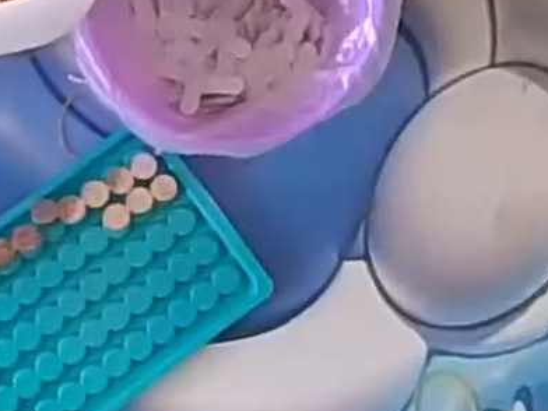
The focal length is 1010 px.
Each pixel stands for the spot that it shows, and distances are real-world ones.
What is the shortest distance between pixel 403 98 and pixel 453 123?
0.082 feet

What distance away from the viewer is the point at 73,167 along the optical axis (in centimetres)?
42.9

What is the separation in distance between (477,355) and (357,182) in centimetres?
9.2

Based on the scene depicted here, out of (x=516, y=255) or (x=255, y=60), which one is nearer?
(x=255, y=60)

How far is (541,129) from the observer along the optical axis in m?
0.453

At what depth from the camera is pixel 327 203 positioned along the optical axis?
44.2cm

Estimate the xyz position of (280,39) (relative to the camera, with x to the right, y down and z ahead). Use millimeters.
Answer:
(2, -67, 406)

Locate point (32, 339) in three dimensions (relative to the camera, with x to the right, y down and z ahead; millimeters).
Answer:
(-102, 56, 421)

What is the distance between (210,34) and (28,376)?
161mm

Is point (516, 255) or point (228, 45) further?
point (516, 255)

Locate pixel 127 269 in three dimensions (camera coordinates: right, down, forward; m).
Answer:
(-0.062, 0.027, 0.427)

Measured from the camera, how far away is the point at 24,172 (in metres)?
0.429

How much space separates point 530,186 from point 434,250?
5.2 centimetres

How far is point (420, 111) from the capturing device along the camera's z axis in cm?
44.9

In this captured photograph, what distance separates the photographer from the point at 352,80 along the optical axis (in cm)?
36.1

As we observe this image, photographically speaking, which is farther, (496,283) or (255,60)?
(496,283)

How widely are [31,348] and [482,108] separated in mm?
223

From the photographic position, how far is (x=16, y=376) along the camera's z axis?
41.8 centimetres

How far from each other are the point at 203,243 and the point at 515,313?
0.140 m

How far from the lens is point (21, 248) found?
421 millimetres

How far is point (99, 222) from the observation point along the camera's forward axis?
0.425 m
